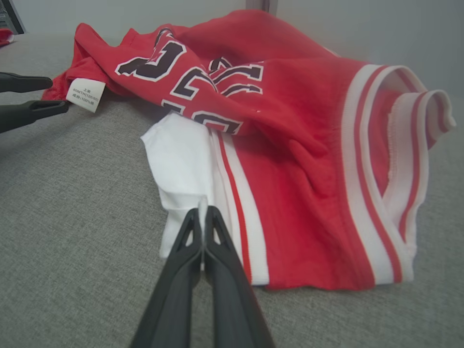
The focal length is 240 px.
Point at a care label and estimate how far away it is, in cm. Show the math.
Pixel: (86, 88)
Endpoints: (80, 106), (90, 79)
Size in the image = √((90 − 80)² + (106 − 79)²) = 29 px
Physical size ≈ 2.5 cm
Distance from the camera = focal length × physical size / size in the image = 240 × 2.5 / 29 = 20.7 cm
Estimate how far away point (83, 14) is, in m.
0.75
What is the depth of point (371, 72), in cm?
14.1
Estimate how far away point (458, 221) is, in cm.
13.7
